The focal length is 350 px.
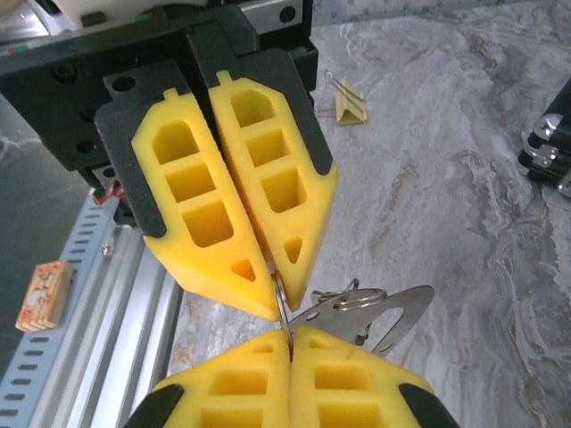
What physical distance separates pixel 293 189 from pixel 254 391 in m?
0.05

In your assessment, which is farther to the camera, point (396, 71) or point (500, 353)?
point (396, 71)

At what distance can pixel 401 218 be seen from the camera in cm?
32.1

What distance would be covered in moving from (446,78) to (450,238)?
239 millimetres

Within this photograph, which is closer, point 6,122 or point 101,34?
point 101,34

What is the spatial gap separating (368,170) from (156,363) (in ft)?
0.86

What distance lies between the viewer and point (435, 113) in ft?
1.30

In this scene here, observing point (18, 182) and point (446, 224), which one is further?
point (18, 182)

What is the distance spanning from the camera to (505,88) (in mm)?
405

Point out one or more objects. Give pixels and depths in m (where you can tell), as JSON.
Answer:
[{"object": "yellow binder clip", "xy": [350, 105], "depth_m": 0.400}, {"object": "keyring", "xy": [280, 303]}]

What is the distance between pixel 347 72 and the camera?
46.5cm

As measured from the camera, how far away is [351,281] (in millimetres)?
292

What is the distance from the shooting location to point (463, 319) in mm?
261

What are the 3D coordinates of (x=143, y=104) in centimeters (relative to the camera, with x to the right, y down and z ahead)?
(-3.7, -2.9, 9.0)

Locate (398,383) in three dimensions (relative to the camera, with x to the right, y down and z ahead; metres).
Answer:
(0.020, 0.031, 0.063)

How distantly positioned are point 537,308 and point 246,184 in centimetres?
27.2

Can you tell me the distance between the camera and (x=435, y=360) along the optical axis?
9.73 inches

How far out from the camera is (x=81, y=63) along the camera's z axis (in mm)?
94
